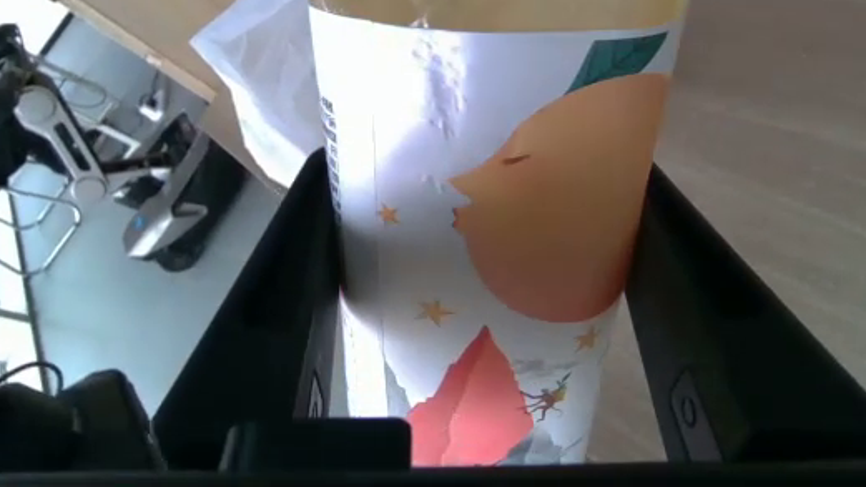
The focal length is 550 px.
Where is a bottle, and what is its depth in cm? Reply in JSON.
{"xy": [487, 157], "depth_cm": 7.9}
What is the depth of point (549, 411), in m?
0.106
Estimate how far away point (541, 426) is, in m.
0.108
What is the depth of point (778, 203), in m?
0.359
